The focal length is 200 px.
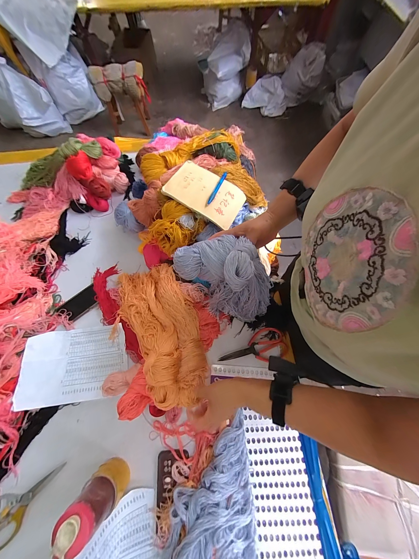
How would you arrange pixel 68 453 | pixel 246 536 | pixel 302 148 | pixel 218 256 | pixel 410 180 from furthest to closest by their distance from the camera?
pixel 302 148 → pixel 68 453 → pixel 246 536 → pixel 218 256 → pixel 410 180

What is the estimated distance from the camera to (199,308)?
61.5 centimetres

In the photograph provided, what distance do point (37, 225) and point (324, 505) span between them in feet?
4.026

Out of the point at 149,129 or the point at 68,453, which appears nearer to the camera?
the point at 68,453

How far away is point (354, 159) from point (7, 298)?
36.15 inches

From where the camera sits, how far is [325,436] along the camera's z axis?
0.281 m

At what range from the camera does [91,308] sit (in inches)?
25.62

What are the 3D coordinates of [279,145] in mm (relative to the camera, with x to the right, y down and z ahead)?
(641, -1223, 1815)

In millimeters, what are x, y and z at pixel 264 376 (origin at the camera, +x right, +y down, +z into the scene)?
(156, 278, 567)

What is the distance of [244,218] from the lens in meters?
0.633

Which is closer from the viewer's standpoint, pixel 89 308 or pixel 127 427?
pixel 127 427

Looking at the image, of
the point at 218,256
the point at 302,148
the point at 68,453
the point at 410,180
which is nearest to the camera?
the point at 410,180

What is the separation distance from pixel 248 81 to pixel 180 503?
9.428 feet

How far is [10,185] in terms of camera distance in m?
0.875

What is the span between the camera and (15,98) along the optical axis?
171.6 centimetres

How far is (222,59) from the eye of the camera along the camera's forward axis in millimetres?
1832

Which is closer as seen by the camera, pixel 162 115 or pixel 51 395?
pixel 51 395

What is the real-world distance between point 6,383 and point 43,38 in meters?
2.676

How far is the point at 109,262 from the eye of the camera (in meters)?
0.722

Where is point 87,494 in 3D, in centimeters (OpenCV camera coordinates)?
(-24.3, 42.9, 39.7)

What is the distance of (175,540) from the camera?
0.428 meters

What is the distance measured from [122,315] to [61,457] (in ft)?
1.232

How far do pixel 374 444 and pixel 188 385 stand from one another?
0.338m
